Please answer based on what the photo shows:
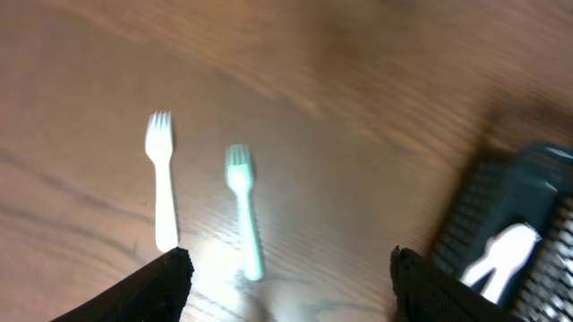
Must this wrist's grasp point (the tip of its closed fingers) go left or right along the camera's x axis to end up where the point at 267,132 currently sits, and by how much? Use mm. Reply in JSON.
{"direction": "left", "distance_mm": 24}

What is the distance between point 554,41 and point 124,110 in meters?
0.489

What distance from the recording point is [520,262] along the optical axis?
32.4 centimetres

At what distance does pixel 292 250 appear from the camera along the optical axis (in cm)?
34.3

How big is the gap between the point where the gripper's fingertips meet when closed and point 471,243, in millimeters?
246

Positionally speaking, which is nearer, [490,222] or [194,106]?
[490,222]

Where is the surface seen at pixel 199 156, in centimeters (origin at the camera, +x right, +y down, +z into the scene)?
(-10.3, -0.5, 33.5)

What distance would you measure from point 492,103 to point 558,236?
15.6cm

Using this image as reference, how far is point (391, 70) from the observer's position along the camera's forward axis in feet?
1.062

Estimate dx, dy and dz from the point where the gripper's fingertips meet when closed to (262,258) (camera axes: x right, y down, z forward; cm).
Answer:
(-3.0, 8.1, 24.9)

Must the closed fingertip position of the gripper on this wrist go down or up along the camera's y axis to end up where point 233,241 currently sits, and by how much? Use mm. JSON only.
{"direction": "down", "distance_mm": 61}

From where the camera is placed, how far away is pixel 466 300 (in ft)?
0.199

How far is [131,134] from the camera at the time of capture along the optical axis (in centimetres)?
33.5

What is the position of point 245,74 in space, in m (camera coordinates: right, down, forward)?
(-0.049, -0.098, 0.327)

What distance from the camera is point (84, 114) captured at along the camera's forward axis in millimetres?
334

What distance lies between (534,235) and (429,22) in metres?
0.265

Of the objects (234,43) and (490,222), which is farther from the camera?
(234,43)

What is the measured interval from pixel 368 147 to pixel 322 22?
0.148m

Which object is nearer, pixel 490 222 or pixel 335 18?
pixel 490 222

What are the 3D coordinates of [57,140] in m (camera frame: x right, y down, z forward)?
(-0.271, -0.024, 0.337)

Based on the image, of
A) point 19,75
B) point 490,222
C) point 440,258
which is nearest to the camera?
point 490,222

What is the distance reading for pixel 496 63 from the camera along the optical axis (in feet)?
1.053

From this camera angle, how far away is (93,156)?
0.338 m

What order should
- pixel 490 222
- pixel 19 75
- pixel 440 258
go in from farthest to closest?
pixel 19 75, pixel 440 258, pixel 490 222

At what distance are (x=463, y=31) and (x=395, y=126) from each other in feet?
0.419

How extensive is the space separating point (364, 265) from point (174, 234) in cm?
22.7

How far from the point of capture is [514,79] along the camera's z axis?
322mm
